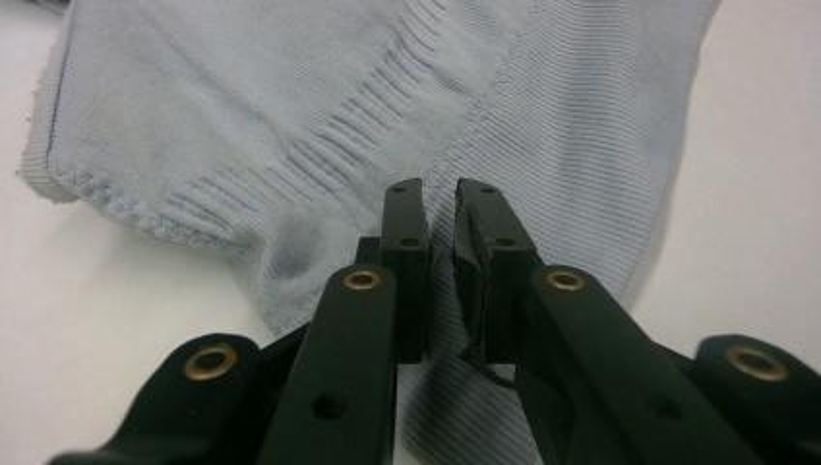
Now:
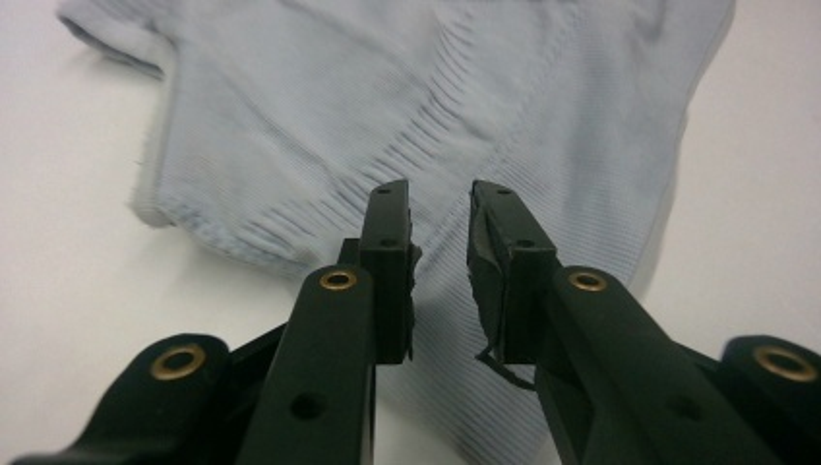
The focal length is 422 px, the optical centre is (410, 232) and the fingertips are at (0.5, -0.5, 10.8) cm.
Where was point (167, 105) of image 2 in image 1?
[64, 45]
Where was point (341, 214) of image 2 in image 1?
[293, 184]
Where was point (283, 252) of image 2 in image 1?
[219, 231]
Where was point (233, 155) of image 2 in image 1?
[151, 111]
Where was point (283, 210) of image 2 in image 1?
[217, 180]
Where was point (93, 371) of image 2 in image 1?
out of view
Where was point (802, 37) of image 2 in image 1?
out of view
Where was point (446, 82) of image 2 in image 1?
[416, 23]
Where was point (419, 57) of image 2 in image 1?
out of view
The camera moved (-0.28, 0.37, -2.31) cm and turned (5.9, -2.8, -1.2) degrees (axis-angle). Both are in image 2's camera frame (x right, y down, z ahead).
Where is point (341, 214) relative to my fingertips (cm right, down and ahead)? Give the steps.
Match in image 1: (293, 184)
Lens distortion: small
Without the rotation = (293, 184) rotated by (-5.9, 2.8, 1.2) degrees = (316, 226)
Shift in x = 316 − 341 = -25 px
Pixels from centre = 316 − 410 = -94 px
Depth = (focal length × move right − pixels from centre × move ahead) / shift = (422 × (-0.28) − (-94) × (-2.31)) / (-25) = (-118.16 − 217.14) / (-25) = -335.3 / (-25) = 13.4 cm
Right of the camera = (x − centre x) × depth / focal length = (341 − 410) × 13.4 / 422 = -2.2 cm
Down from the camera = (y − centre y) × depth / focal length = (214 − 232) × 13.4 / 422 = -0.6 cm
Offset = (right, down, depth) − fingertips = (-2.2, -0.6, 13.4) − (0.5, -0.5, 10.8) = (-2.7, -0.1, 2.6) cm
Would closing now pinch that exact spot? no
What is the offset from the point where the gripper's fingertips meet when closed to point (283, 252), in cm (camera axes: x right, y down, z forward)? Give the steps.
Match in image 1: (219, 231)
Lens distortion: small
Without the rotation = (219, 231) rotated by (-5.9, 2.8, 1.2) degrees = (242, 270)
Shift in x = 242 − 283 = -41 px
Pixels from centre = 242 − 410 = -168 px
Depth = (focal length × move right − pixels from centre × move ahead) / shift = (422 × (-0.28) − (-168) × (-2.31)) / (-41) = (-118.16 − 388.08) / (-41) = -506.24 / (-41) = 12.3 cm
Right of the camera = (x − centre x) × depth / focal length = (283 − 410) × 12.3 / 422 = -3.7 cm
Down from the camera = (y − centre y) × depth / focal length = (252 − 232) × 12.3 / 422 = 0.6 cm
Offset = (right, down, depth) − fingertips = (-3.7, 0.6, 12.3) − (0.5, -0.5, 10.8) = (-4.2, 1.1, 1.5) cm
Would closing now pinch that exact spot? maybe
